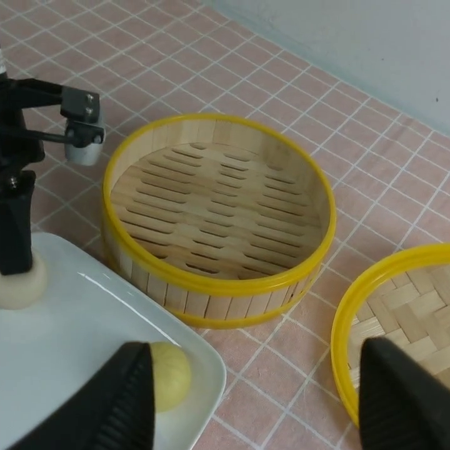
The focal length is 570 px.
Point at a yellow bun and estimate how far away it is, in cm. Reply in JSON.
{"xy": [172, 364], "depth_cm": 43.9}
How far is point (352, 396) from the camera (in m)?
0.48
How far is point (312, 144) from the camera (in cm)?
69.5
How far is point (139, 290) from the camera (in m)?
0.51
